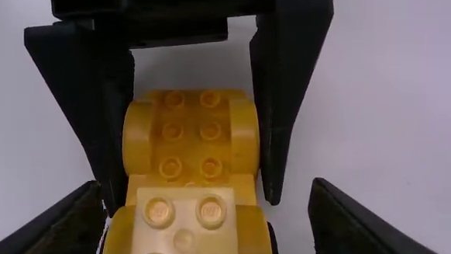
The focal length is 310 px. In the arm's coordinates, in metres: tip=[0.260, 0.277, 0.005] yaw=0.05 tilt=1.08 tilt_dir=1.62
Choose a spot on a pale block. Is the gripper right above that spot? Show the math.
Pale block: pixel (185, 220)
Spot straight below the gripper: (206, 201)
Offset right in the image ≈ -0.006 m
Offset up in the image ≈ -0.005 m
Image right, in the arm's axes = (cos(yaw), sin(yaw)) = (cos(0.05), sin(0.05)) = (0.999, 0.050)
Image up, in the arm's axes = (-sin(yaw), cos(yaw)) = (-0.050, 0.999)
Move = offset right · image right + offset up · image up = -0.006 · (0.999, 0.050) + (-0.005) · (-0.050, 0.999) = (-0.006, -0.005) m
Goal = tip + move = (0.260, 0.277) + (-0.006, -0.005) = (0.254, 0.272) m
Distance to move = √((-0.006)² + (-0.005)²) = 0.008 m
Lined up (within 0.02 m)? 0.008 < 0.02, so yes
